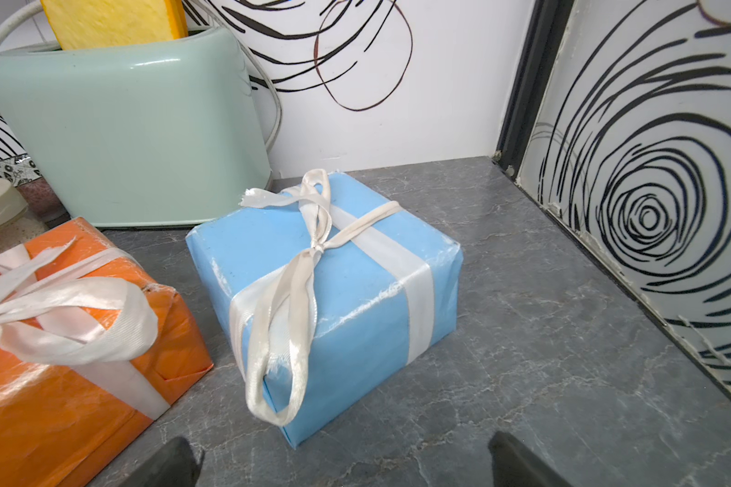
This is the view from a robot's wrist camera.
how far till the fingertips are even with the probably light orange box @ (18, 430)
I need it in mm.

It's 29 mm.

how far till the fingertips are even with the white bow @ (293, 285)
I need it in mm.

It's 68 mm.

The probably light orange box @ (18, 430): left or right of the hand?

left

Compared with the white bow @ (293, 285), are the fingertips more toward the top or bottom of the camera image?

The fingertips are closer to the bottom edge than the white bow @ (293, 285).

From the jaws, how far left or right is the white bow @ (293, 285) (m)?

Approximately 0.024 m left.

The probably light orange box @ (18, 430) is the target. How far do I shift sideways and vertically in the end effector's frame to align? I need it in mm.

It's 143 mm left and 30 mm down.

